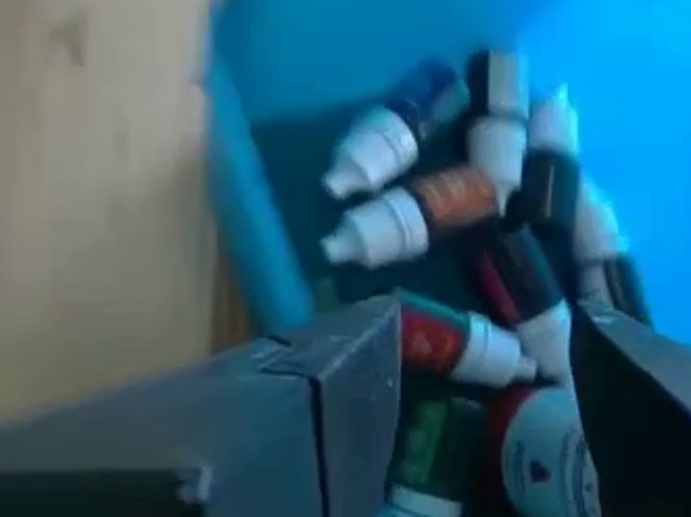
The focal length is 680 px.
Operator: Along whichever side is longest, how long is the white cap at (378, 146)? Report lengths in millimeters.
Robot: About 26 mm, I think.
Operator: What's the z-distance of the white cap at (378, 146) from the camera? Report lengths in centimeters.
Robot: That's 17.4 cm.
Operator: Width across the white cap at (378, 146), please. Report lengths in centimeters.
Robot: The white cap at (378, 146): about 1.5 cm.
